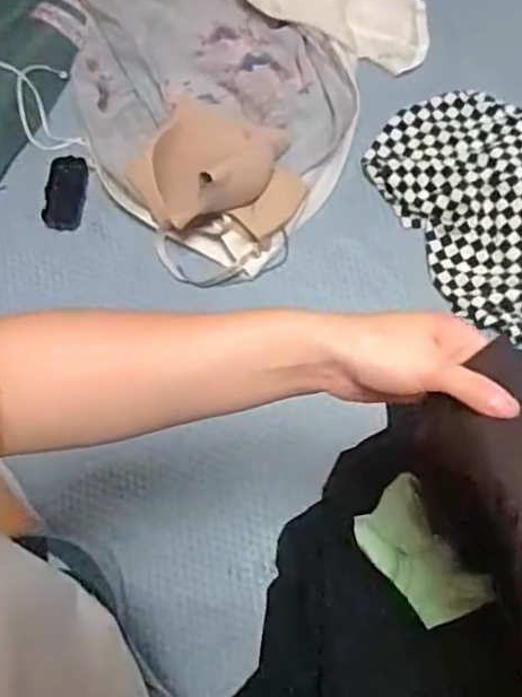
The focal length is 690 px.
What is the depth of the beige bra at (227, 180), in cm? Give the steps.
Opposite edges: (278, 129), (174, 274)
Actual size ≈ 24.0 cm
Apparent size = √((278 - 174)² + (274 - 129)²) = 178 px
Distance = focal length · actual size / apparent size = 690 · 24.0 / 178 = 93.0 cm
